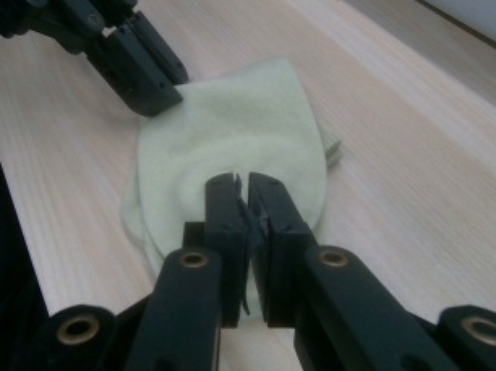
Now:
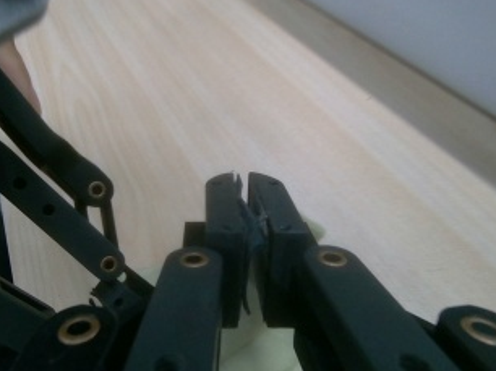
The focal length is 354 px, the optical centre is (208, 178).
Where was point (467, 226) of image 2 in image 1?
[417, 97]
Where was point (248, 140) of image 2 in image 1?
[227, 34]
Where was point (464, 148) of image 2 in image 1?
[418, 39]
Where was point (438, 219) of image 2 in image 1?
[394, 93]
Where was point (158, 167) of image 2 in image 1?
hidden
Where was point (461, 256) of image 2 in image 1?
[411, 120]
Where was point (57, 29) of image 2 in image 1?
out of view
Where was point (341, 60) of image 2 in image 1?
out of view
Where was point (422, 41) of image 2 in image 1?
out of view
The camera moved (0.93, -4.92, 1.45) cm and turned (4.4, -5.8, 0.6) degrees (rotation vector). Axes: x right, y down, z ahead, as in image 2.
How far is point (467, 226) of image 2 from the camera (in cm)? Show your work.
In image 1: (417, 97)
Lens distortion: small
Without the rotation = (417, 97) rotated by (-4.4, 5.8, -0.6) degrees = (464, 118)
Shift in y = 118 − 226 = -108 px
Pixels from centre = 118 − 178 = -60 px
Depth = (focal length × move down − pixels from centre × move ahead) ÷ shift = (354 × (-4.92) − (-60) × 1.45) ÷ (-108) = (-1741.68 − (-87)) ÷ (-108) = -1654.68 ÷ (-108) = 15.3 cm
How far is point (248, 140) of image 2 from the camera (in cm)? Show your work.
In image 1: (227, 34)
Lens distortion: small
Without the rotation = (227, 34) rotated by (-4.4, 5.8, -0.6) degrees = (261, 63)
Shift in y = 63 − 140 = -77 px
Pixels from centre = 63 − 178 = -115 px
Depth = (focal length × move down − pixels from centre × move ahead) ÷ shift = (354 × (-4.92) − (-115) × 1.45) ÷ (-77) = (-1741.68 − (-166.75)) ÷ (-77) = -1574.93 ÷ (-77) = 20.5 cm
